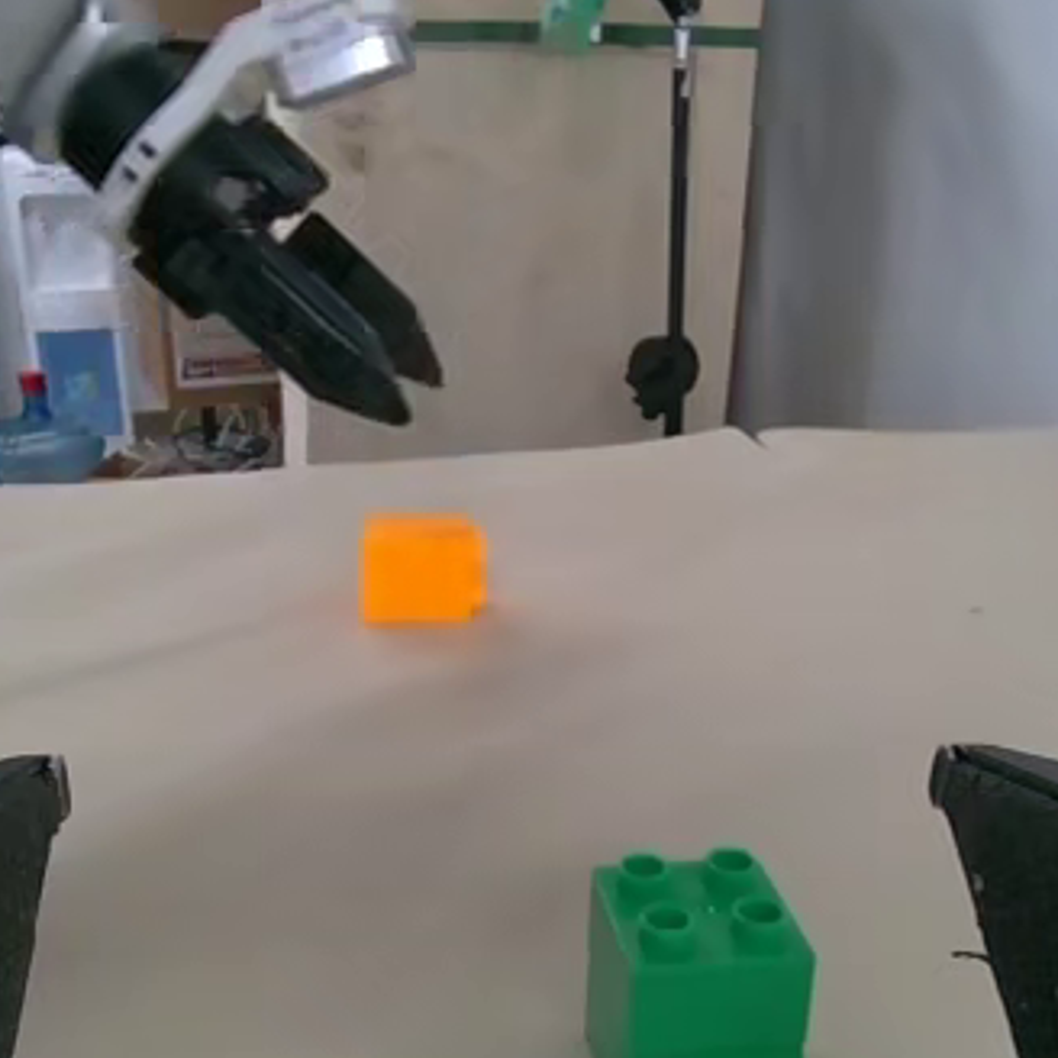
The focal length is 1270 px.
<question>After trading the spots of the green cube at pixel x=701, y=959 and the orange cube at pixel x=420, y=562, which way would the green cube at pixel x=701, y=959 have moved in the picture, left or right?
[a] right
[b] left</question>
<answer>b</answer>
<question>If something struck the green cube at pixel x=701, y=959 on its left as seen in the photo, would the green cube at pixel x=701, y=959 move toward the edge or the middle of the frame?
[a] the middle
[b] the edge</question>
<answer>b</answer>
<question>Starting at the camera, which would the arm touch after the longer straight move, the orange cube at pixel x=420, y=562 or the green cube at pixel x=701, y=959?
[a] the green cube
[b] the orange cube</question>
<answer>b</answer>
